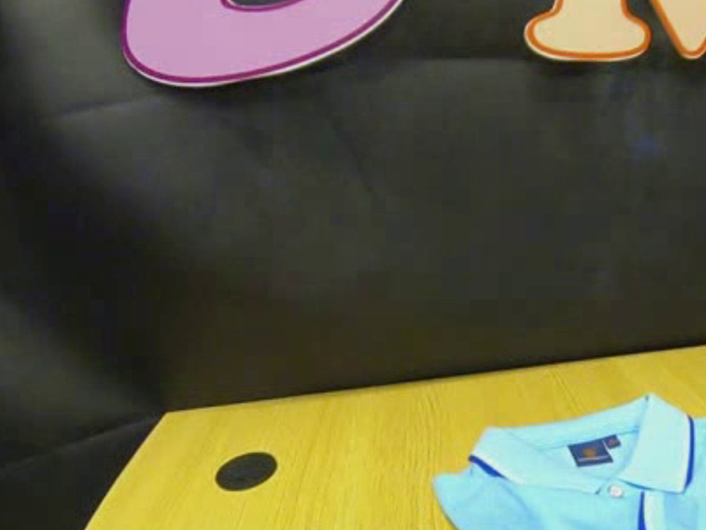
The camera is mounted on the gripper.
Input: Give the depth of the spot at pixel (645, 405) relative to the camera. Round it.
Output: Somewhere near 14 in.
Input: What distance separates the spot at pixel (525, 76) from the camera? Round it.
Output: It's 18 in away.
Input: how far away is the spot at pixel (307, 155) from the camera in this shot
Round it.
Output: I'd estimate 20 in.
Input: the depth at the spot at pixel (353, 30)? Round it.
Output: Maybe 18 in.
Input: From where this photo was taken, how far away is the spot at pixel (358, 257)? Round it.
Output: Its depth is about 20 in.
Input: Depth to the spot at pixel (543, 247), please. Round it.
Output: 19 in.
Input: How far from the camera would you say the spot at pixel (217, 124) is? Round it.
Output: The camera is 20 in from the spot at pixel (217, 124).
